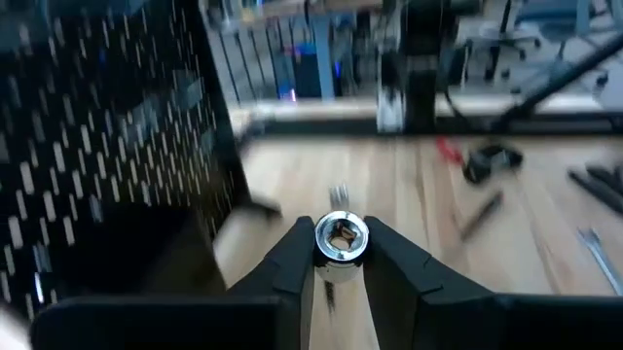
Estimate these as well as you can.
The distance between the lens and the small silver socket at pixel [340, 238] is 9 centimetres.
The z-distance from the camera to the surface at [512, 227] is 42 centimetres.
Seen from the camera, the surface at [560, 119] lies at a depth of 58 centimetres.
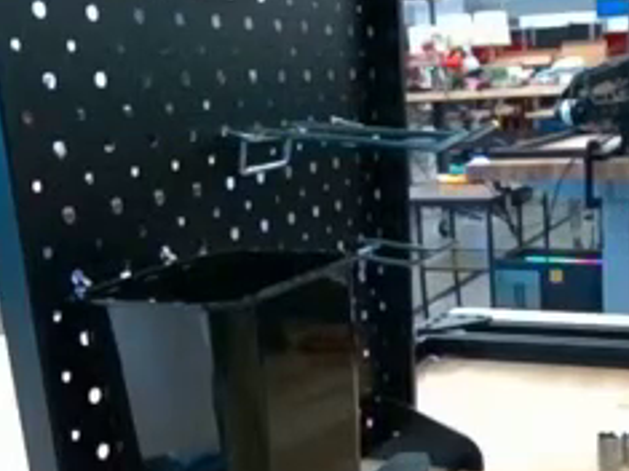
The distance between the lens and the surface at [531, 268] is 259 centimetres.
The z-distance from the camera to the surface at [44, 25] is 35 centimetres.
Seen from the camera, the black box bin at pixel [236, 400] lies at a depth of 32 centimetres.
